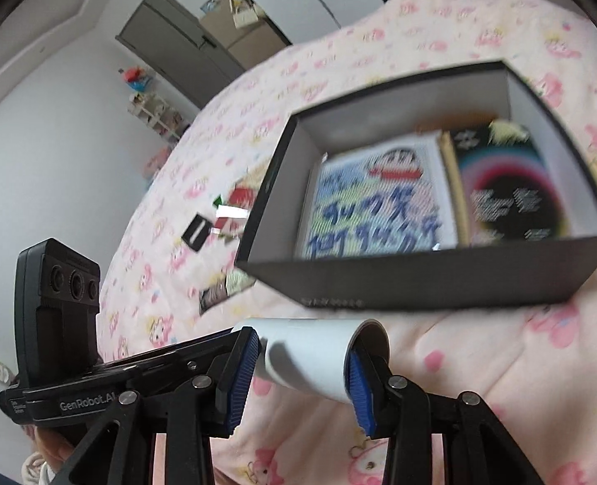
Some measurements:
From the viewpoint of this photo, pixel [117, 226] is 74.6 in away.
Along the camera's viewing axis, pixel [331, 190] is 11.9 in out.
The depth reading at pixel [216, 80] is 92.0 in.
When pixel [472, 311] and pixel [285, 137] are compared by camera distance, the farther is pixel [285, 137].
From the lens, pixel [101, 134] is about 69.2 in away.
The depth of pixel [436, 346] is 7.1 in.
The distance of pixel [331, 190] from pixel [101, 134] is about 103.5 in.
